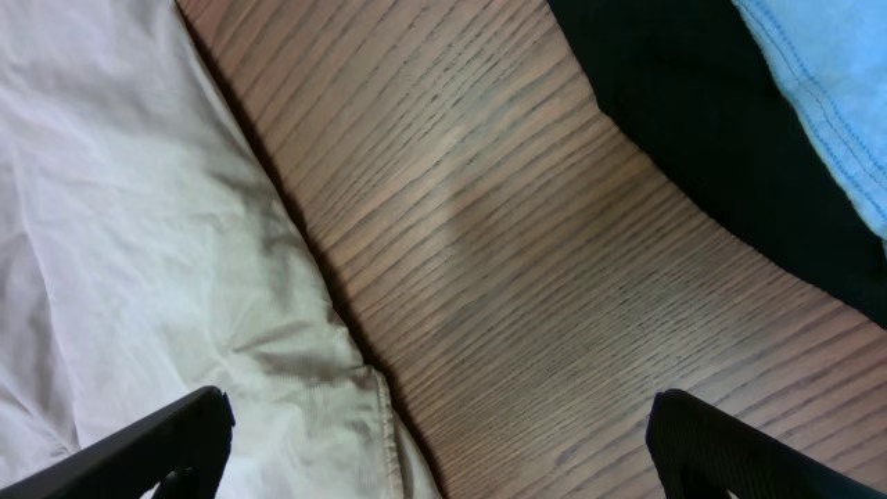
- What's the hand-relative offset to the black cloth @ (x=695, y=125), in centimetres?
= 10.3 right; 4.1 up; 11.5 forward
